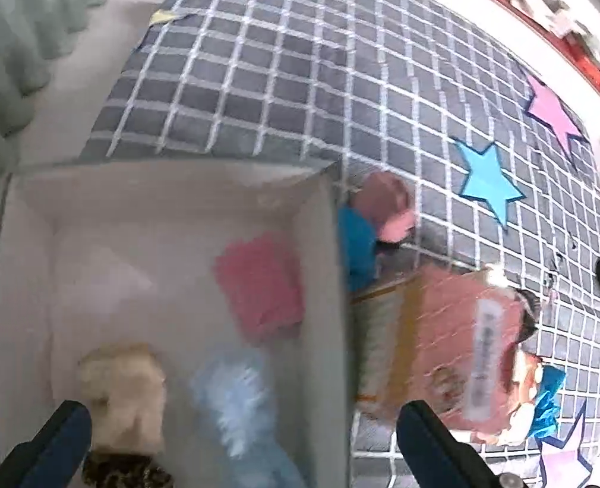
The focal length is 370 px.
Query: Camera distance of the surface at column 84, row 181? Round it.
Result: 20 centimeters
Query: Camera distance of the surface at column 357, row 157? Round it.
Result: 36 centimeters
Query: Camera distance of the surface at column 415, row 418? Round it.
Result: 9 centimeters
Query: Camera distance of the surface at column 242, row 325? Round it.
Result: 27 centimeters
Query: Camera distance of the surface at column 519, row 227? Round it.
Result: 41 centimeters
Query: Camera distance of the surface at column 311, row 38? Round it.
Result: 39 centimeters
